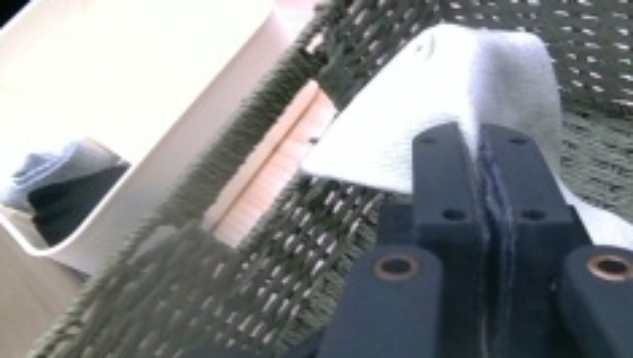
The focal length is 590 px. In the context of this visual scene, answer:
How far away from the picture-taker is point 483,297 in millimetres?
80

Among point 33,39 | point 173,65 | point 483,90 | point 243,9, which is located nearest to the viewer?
point 483,90

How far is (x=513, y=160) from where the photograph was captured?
9.2 centimetres

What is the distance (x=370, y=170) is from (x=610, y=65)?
186 millimetres

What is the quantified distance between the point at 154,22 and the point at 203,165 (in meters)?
0.336

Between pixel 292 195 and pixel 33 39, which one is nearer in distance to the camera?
pixel 292 195

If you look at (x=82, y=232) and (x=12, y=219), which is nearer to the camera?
(x=82, y=232)

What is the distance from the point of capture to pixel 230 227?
382 mm

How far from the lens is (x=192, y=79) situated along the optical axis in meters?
0.485

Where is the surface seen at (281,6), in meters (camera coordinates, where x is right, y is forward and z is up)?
(-0.028, 0.490, 0.144)

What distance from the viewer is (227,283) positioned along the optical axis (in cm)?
26.9

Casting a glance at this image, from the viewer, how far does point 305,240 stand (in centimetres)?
29.5

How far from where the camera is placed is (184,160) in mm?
350

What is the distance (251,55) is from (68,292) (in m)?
0.204

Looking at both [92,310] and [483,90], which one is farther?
[92,310]

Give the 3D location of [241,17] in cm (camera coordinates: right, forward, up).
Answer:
(-5.2, 42.5, 11.6)

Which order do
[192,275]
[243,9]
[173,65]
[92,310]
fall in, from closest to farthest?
[92,310], [192,275], [243,9], [173,65]

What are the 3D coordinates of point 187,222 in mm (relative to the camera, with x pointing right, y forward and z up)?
(-49, 243, -16)

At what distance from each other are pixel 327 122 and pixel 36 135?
0.288 meters

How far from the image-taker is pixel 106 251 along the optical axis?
34.0 cm

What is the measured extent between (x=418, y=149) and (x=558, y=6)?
188 millimetres

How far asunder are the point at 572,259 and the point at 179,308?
21.0cm

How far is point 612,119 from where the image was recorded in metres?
0.277
